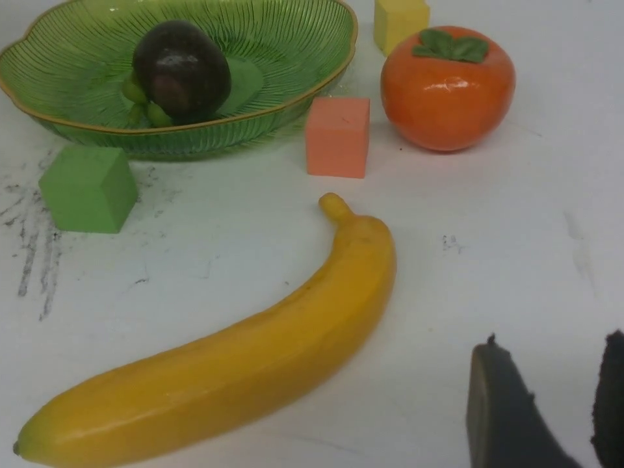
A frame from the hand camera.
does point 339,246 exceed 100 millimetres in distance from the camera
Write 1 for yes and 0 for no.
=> 1
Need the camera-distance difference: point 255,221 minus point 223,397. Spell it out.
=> one hundred thirteen millimetres
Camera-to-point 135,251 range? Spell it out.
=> three hundred nineteen millimetres
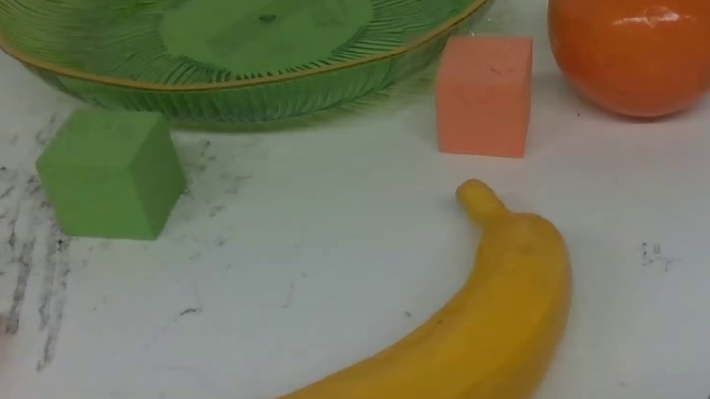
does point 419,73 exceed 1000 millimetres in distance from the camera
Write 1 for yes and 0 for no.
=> 0
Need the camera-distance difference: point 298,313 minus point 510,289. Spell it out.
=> forty-nine millimetres
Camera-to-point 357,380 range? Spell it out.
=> two hundred thirty-three millimetres
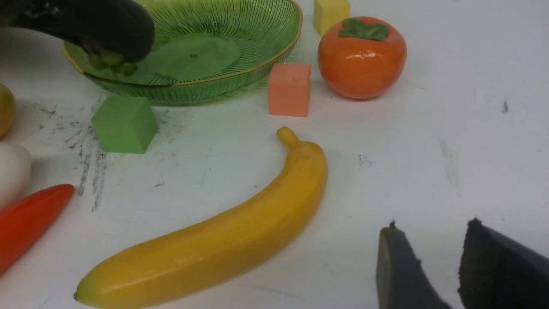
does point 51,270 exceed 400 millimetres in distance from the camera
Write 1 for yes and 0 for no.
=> 0
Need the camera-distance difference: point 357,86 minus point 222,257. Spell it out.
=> one hundred twenty-two millimetres
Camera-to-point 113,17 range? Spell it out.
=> three hundred sixteen millimetres
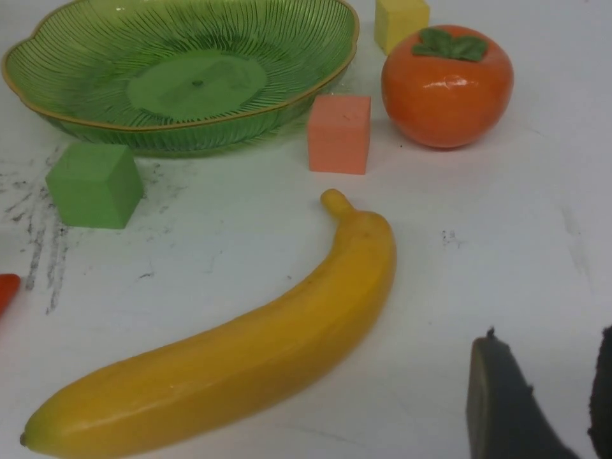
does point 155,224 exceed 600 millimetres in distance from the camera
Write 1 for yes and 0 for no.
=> 0
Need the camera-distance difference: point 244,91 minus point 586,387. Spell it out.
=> two hundred one millimetres
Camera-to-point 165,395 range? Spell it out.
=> two hundred fifteen millimetres
